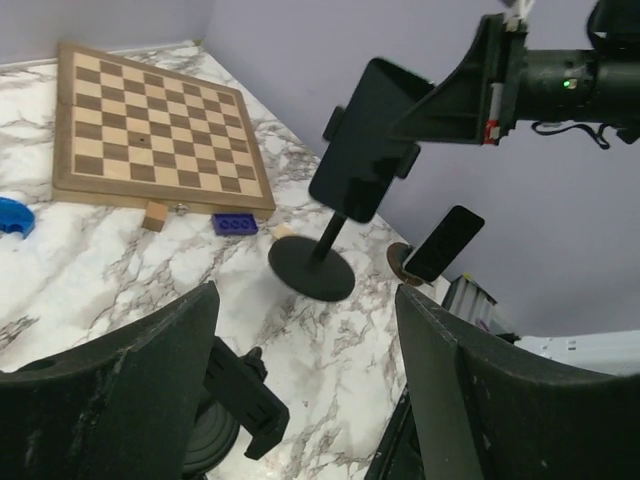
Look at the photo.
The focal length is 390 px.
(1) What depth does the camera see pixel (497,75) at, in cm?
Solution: Estimated at 31.3 centimetres.
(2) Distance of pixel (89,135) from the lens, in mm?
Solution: Roughly 502 millimetres.
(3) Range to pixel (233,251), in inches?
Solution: Maybe 21.6 inches.
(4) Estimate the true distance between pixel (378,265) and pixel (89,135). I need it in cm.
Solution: That's roughly 47.9 centimetres.
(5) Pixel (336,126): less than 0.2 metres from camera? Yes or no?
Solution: no
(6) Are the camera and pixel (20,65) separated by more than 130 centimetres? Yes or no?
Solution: no
